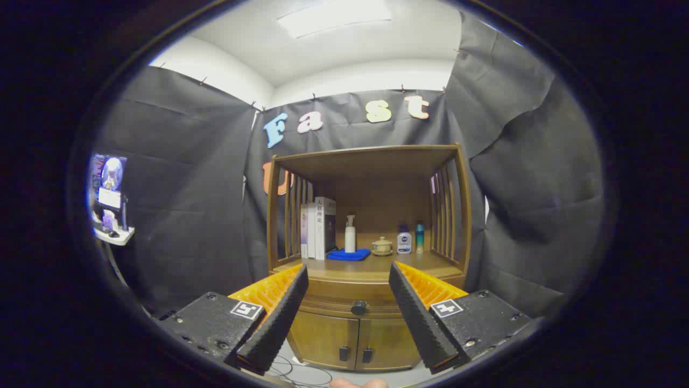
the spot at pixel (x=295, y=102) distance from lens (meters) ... 1.396
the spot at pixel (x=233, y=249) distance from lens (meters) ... 0.931
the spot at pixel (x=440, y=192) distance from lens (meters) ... 0.563
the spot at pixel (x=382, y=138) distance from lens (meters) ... 1.194
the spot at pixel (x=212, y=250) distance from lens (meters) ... 0.770
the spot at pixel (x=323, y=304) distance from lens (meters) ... 0.369
